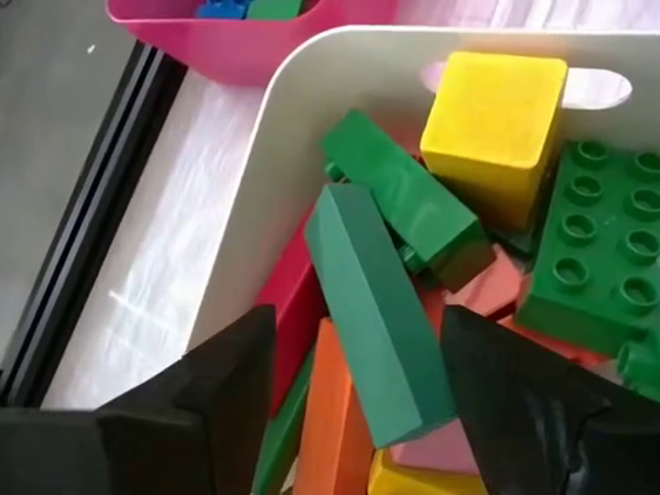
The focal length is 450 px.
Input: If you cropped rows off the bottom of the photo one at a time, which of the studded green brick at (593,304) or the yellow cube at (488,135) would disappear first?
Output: the studded green brick
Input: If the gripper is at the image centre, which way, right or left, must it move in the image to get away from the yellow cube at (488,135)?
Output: left
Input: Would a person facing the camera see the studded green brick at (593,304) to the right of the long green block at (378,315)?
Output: no
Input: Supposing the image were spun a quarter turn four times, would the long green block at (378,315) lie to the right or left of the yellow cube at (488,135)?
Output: left
